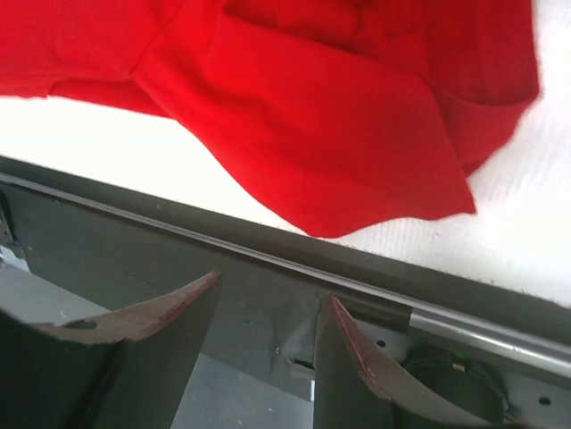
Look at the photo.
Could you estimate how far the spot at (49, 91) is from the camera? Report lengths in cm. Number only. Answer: 27.9
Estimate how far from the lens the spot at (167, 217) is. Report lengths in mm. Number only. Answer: 310
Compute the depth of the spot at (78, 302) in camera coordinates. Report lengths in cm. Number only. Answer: 47.3
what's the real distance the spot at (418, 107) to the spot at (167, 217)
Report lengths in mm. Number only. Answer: 225
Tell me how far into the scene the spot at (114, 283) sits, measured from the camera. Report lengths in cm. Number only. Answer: 40.5
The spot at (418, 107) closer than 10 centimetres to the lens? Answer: No.
